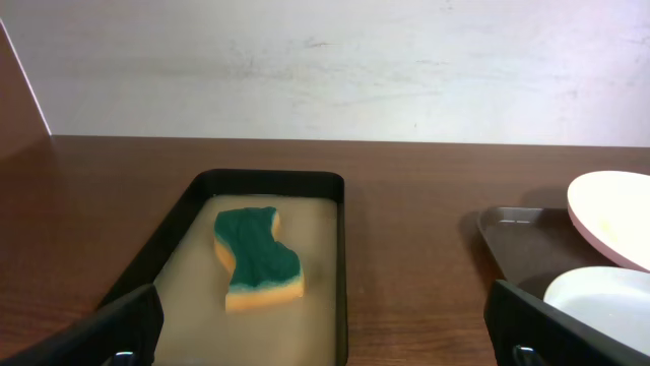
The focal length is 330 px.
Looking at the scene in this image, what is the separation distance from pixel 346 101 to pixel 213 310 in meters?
0.414

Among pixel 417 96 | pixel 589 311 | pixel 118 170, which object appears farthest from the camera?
pixel 417 96

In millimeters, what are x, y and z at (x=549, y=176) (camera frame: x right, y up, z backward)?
(343, 11, -502)

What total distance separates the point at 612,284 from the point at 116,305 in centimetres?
39.5

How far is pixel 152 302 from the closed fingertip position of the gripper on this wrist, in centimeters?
4.7

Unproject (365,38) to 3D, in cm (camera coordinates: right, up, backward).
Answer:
(6.2, 23.3, -52.7)

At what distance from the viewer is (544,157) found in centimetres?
55.8

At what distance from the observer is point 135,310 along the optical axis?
8.3 cm

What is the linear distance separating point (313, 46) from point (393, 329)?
1.441ft

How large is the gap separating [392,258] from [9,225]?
0.442m

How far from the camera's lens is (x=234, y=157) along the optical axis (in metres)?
0.541

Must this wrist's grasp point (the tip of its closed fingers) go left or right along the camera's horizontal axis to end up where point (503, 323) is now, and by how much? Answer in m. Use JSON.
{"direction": "right", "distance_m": 0.047}

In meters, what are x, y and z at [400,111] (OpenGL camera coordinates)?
(0.132, 0.129, -0.587)

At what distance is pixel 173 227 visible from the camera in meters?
0.344

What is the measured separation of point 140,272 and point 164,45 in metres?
0.405

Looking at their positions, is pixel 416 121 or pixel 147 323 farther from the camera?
pixel 416 121

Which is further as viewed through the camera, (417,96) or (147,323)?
(417,96)

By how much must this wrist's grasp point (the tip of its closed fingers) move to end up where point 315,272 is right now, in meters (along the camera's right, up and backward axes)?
(-0.010, -0.053, -0.225)

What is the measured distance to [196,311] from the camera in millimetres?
278

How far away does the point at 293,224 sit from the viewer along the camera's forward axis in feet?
1.267

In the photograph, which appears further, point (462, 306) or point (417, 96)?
point (417, 96)

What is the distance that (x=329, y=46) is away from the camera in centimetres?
53.4

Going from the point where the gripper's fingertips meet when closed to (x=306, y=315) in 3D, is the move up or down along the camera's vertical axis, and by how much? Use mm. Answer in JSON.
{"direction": "down", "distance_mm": 77}

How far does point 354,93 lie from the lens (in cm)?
57.2

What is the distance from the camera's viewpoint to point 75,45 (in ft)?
1.759

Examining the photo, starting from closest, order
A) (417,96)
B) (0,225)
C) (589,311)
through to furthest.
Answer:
(589,311)
(0,225)
(417,96)

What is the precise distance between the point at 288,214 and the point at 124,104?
1.322ft
